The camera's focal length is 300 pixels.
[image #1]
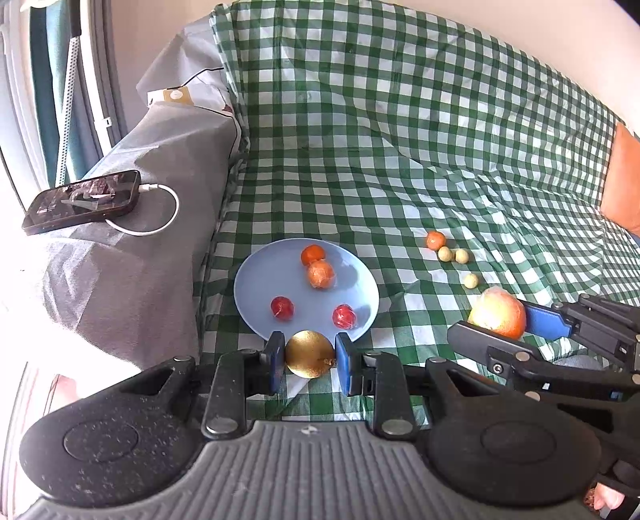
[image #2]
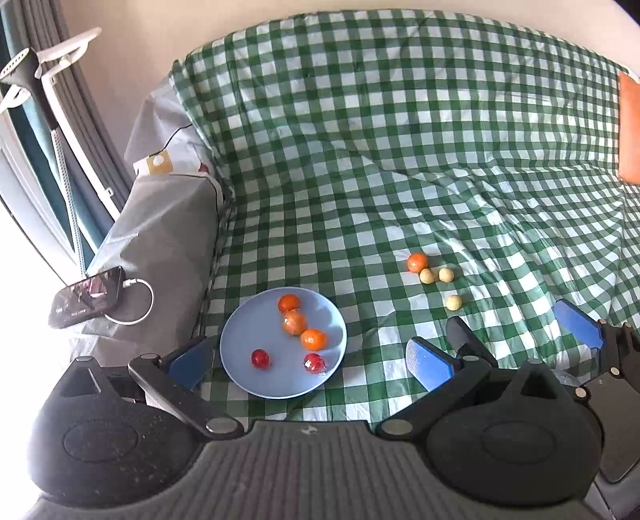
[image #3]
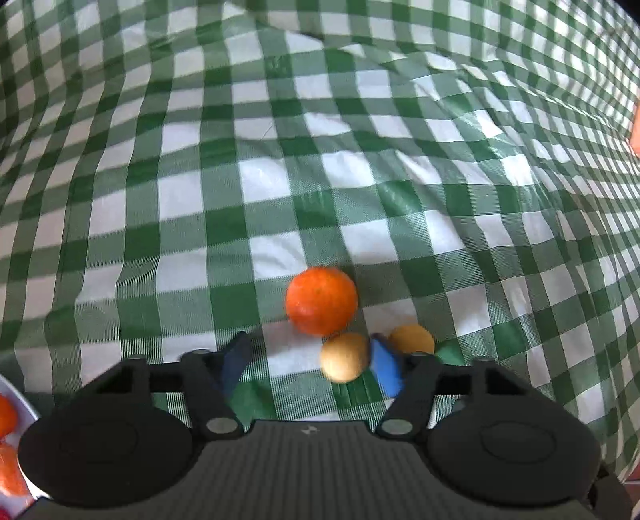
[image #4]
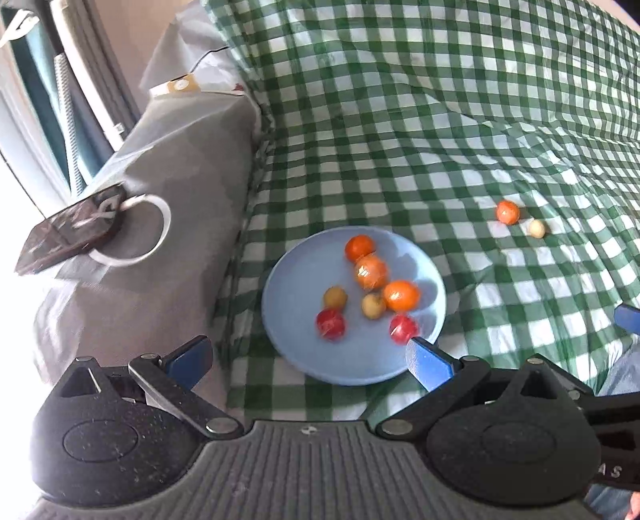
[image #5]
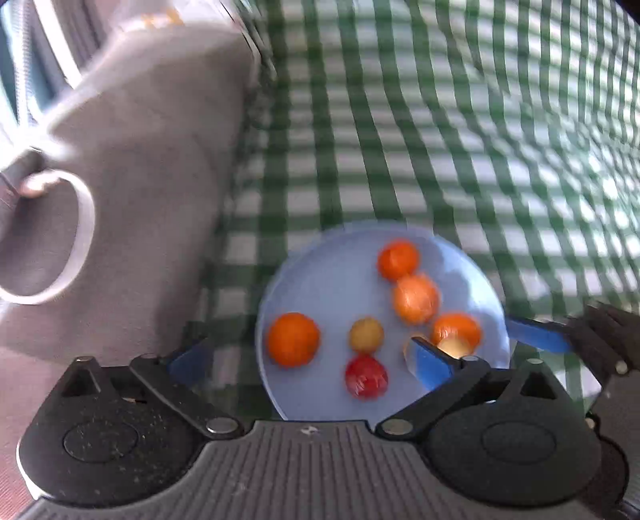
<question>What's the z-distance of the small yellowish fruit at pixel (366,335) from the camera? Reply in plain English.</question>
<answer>The camera is 0.203 m from the small yellowish fruit at pixel (366,335).</answer>
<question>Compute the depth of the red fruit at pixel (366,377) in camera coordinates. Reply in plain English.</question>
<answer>Around 0.184 m.</answer>
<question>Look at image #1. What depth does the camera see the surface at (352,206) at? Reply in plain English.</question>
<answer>0.575 m or so.</answer>
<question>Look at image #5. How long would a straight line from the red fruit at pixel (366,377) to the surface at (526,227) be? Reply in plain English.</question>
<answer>0.264 m</answer>
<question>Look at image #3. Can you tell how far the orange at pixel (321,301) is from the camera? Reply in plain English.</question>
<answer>Maybe 0.146 m.</answer>
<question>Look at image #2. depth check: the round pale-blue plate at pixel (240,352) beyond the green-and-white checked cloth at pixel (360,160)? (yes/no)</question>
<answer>no</answer>
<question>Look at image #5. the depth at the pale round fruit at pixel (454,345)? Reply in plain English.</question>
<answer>The pale round fruit at pixel (454,345) sits about 0.190 m away.</answer>
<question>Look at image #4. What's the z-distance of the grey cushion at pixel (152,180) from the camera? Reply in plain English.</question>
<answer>Depth: 0.273 m.</answer>
